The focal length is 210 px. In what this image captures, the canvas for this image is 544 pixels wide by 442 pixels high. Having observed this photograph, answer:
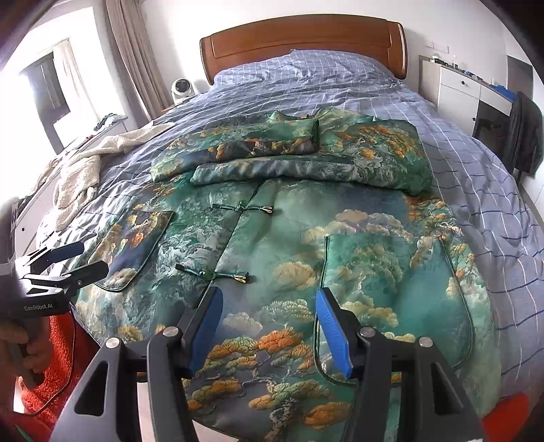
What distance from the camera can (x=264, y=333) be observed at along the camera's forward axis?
149 mm

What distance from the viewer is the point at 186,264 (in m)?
0.210

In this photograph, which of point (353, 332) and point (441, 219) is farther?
point (441, 219)

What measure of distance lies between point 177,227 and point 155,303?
0.348 ft

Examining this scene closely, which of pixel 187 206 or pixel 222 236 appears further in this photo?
pixel 187 206

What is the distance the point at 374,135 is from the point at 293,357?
34.0cm

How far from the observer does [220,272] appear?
19.6 centimetres

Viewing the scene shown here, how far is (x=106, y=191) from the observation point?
0.414 meters

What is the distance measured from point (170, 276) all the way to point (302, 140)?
0.886 feet

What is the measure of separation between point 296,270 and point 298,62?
1.509m

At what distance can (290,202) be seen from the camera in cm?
24.0

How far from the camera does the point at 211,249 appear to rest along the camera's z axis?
217 millimetres

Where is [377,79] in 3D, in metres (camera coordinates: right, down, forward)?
(0.693, -0.967, 0.903)

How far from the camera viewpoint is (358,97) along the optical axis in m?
0.621

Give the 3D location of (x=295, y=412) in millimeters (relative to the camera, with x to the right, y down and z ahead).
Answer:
(20, 121, 104)

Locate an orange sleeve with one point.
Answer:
(57, 356)

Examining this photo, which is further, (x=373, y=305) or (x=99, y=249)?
(x=99, y=249)

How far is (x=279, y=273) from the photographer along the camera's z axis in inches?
7.22

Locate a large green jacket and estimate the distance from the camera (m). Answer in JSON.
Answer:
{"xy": [306, 238], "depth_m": 0.203}
